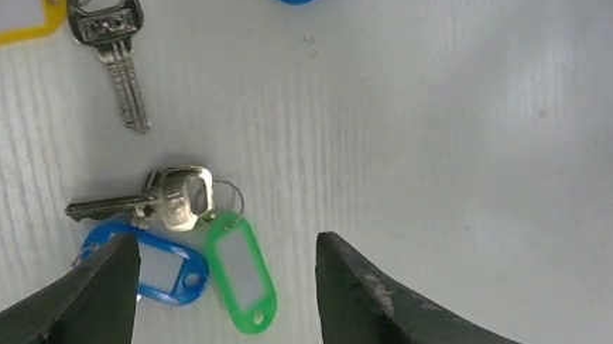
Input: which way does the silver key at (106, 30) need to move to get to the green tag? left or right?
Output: right
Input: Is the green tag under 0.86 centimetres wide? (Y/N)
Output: N.
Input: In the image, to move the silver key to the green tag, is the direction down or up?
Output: down
